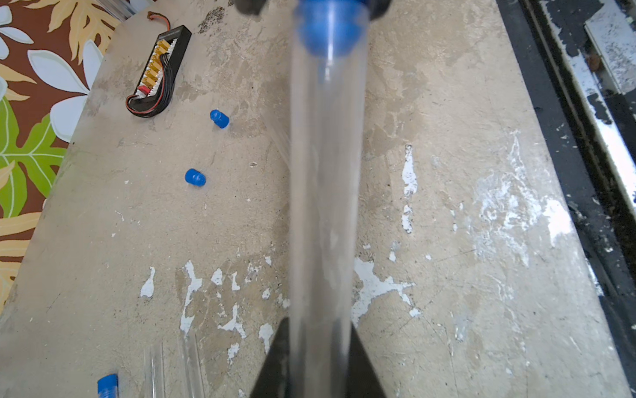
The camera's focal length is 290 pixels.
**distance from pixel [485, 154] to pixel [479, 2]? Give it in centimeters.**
14.2

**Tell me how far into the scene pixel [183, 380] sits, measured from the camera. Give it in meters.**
0.267

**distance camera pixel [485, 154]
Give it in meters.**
0.211

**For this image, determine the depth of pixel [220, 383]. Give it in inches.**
9.9

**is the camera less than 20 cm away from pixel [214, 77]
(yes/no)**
No

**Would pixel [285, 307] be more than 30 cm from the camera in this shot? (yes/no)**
No

